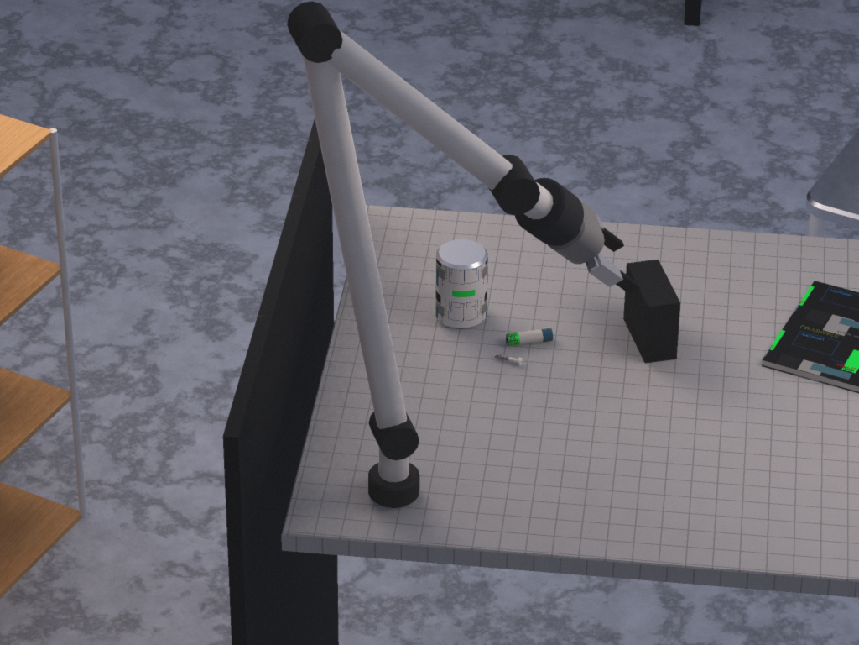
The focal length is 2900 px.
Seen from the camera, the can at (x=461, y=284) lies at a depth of 4.10 m.
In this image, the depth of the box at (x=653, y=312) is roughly 4.03 m.
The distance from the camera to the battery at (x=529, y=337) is 4.11 m.
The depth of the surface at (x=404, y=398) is 4.01 m.
